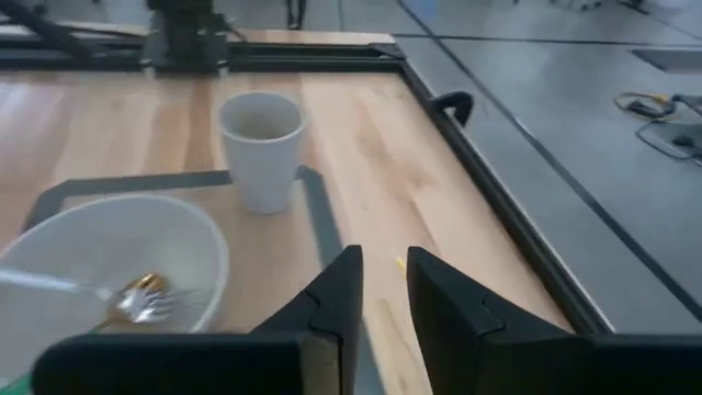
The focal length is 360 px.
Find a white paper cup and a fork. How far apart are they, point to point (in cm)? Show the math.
White paper cup: pixel (261, 147), depth ≈ 30.4 cm
Fork: pixel (136, 296), depth ≈ 27.9 cm
Gap in the image plane ≈ 15.3 cm
Depth gap = 30.4 − 27.9 = 2.5 cm
Straight-line distance = √(gap in the image plane² + depth gap²) = √(15.3² + 2.5²) = 15.5 cm
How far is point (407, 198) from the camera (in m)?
0.43
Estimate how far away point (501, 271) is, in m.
0.37
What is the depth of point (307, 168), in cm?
44.5
